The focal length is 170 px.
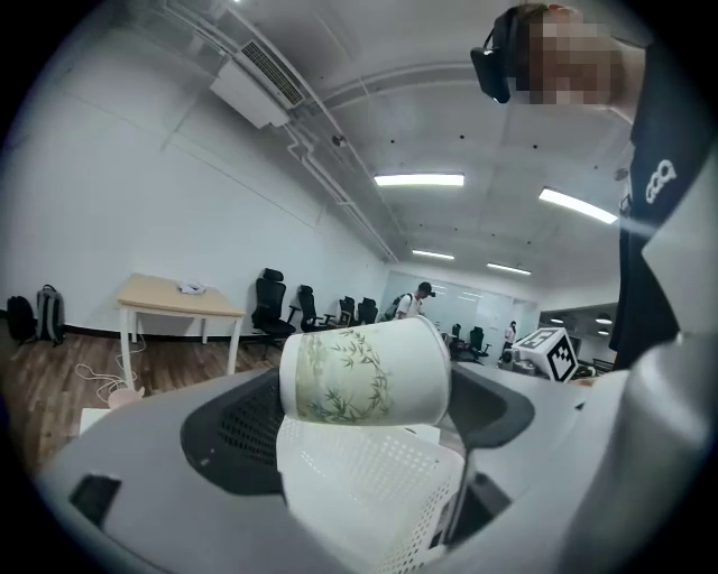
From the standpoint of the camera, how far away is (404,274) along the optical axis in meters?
6.125

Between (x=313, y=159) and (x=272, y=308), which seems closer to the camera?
(x=313, y=159)

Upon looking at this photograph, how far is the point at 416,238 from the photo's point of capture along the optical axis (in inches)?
221.67

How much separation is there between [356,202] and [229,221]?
269.9 centimetres

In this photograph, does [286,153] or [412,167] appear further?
[412,167]

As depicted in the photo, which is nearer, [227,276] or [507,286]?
[227,276]

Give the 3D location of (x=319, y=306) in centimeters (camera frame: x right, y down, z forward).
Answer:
(-94.6, 44.6, 362.2)

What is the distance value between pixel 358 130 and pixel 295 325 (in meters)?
3.580

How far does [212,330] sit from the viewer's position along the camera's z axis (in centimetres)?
178.2

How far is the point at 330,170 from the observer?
9.108 ft

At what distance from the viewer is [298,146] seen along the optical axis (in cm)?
189.1

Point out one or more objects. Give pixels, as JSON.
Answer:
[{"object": "cup", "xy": [364, 376]}, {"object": "basket", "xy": [371, 494]}]

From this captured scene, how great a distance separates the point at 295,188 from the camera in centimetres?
248.1

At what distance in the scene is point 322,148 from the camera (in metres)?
2.415

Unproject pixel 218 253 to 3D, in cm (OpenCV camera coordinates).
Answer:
(-179.8, -40.6, 171.8)

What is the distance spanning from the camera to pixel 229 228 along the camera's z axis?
1.769 metres

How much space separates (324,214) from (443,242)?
4116mm

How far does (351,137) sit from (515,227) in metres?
4.107
